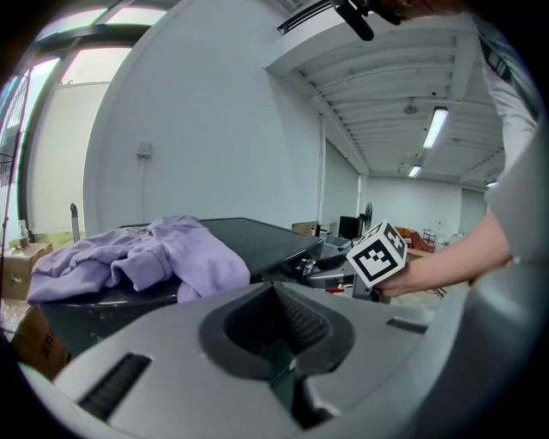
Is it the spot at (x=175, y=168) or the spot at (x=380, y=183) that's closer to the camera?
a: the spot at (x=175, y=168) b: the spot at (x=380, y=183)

a

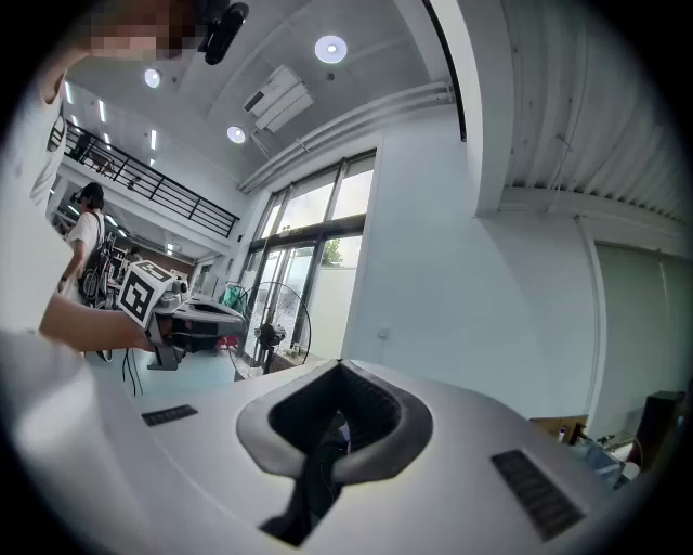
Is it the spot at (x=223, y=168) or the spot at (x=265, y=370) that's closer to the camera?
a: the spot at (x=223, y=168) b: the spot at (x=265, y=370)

b

